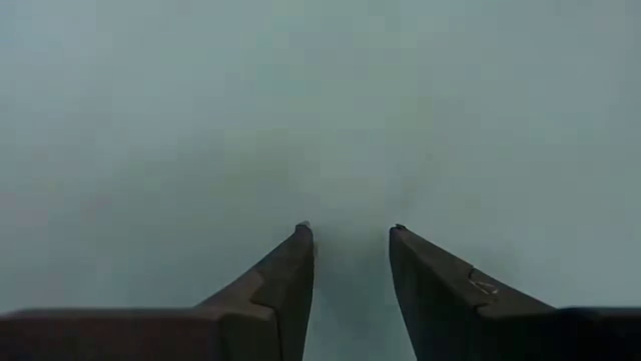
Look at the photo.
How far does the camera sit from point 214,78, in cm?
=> Approx. 11.0 centimetres.
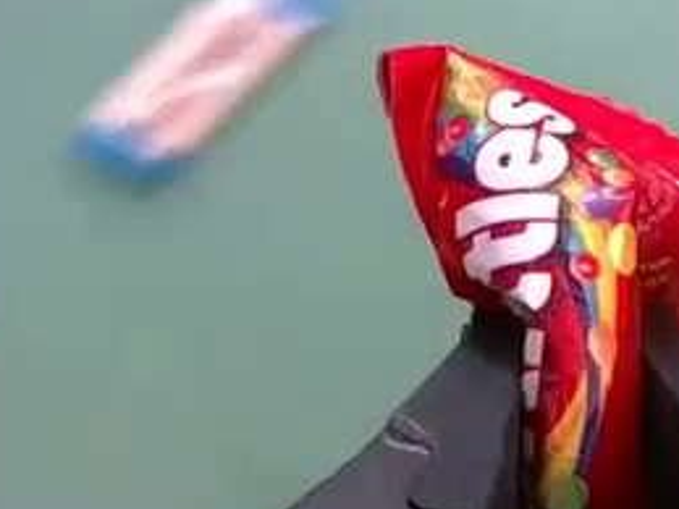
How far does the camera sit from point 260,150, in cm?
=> Approx. 30.3 centimetres.
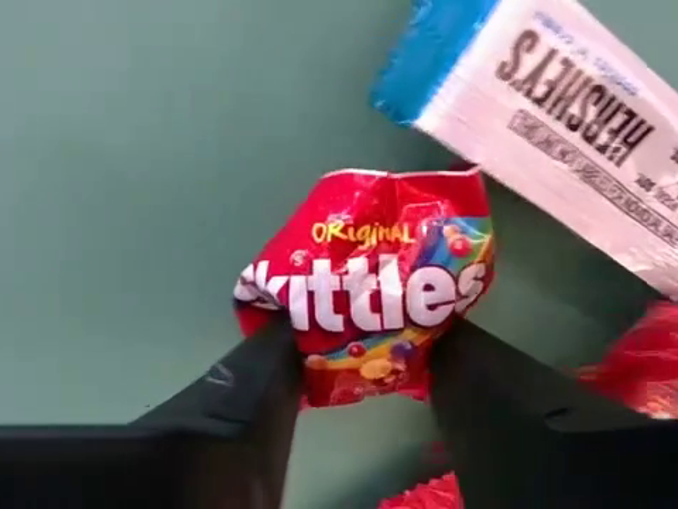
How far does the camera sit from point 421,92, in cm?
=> Approx. 8.7 centimetres.
